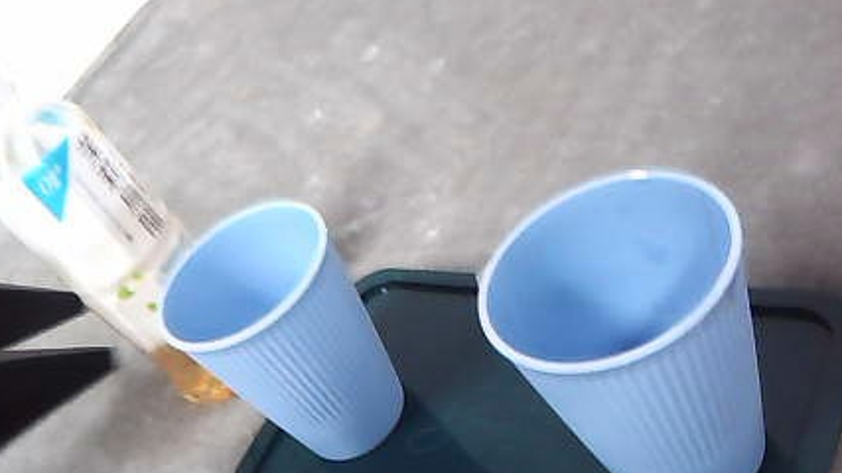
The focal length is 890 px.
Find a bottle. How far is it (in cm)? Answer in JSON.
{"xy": [52, 174], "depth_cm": 41.2}
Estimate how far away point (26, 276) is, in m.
0.734
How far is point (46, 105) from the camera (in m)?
0.412
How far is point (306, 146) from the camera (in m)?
0.639
